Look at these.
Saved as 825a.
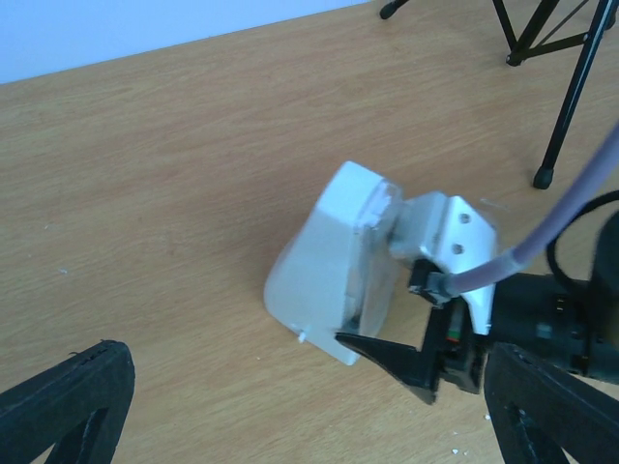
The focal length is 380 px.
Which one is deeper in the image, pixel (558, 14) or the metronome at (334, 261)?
pixel (558, 14)
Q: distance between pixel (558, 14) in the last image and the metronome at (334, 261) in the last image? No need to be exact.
65cm
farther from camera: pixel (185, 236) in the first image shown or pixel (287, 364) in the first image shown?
pixel (185, 236) in the first image shown
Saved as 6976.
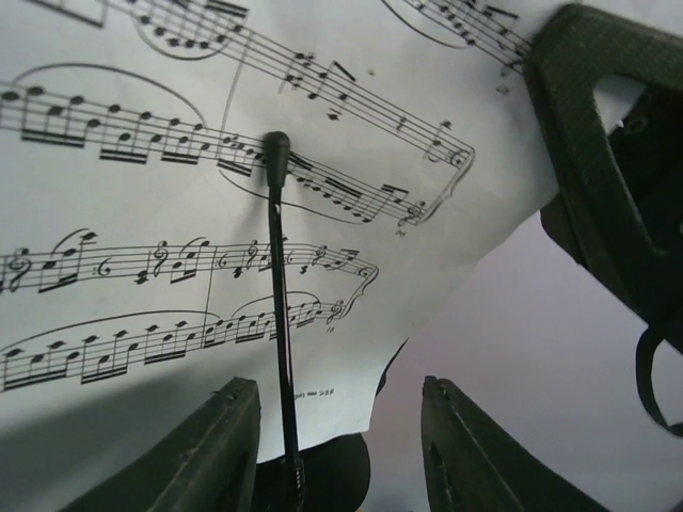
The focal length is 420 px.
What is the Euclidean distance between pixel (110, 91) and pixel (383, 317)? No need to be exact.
10cm
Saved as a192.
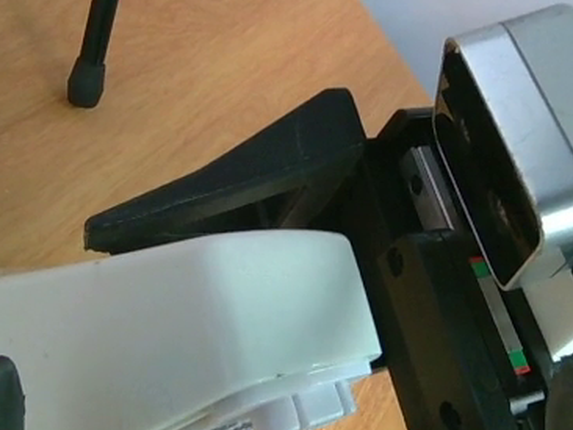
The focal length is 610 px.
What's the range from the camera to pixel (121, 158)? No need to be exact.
34cm
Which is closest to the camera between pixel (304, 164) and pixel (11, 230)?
pixel (304, 164)
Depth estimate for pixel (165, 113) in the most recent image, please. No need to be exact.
37cm
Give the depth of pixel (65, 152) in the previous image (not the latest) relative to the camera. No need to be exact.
7cm
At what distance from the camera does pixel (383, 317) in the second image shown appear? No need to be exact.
14cm
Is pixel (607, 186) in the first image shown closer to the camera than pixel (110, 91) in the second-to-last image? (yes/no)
no
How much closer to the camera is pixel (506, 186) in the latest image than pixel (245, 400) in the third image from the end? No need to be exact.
23cm
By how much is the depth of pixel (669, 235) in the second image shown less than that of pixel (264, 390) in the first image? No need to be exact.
23cm
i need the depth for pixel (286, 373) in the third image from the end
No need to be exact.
35cm
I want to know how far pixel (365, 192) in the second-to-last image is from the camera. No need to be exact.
11cm
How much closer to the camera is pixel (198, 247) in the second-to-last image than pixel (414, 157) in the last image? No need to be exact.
8cm
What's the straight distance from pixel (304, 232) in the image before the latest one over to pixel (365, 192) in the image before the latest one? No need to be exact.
2cm
